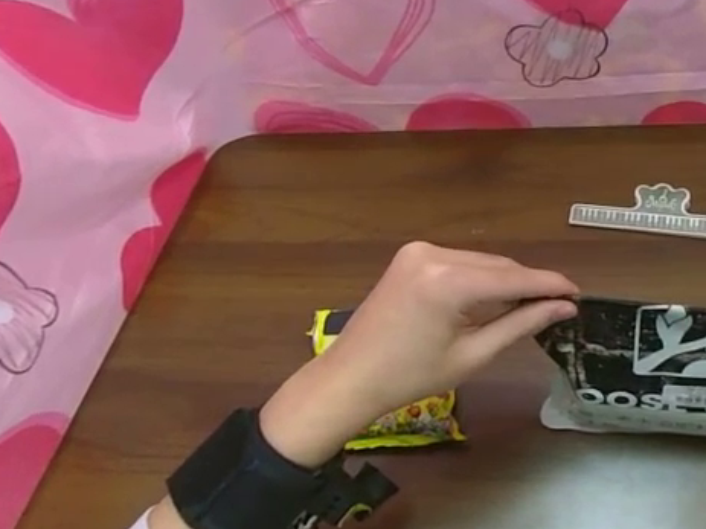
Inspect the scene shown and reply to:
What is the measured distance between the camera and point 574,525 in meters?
0.433

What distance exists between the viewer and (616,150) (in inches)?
24.35

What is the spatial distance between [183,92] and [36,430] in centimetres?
31.2

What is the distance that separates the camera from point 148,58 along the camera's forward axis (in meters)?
0.619

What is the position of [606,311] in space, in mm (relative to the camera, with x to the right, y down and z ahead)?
(134, 29, 367)

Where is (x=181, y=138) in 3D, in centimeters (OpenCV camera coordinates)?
(-14.2, -12.2, 66.7)

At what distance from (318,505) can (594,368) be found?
16.5cm

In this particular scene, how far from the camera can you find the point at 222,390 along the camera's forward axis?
0.581 metres

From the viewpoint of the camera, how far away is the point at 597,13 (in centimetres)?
53.1

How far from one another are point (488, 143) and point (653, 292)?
24.0 centimetres

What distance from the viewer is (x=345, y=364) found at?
1.177 feet

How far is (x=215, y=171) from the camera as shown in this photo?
74.1 centimetres

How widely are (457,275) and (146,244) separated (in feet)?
1.294

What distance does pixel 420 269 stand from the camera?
338 mm

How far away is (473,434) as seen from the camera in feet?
1.647

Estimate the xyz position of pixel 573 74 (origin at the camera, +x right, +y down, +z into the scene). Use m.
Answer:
(0.186, -0.182, 0.585)
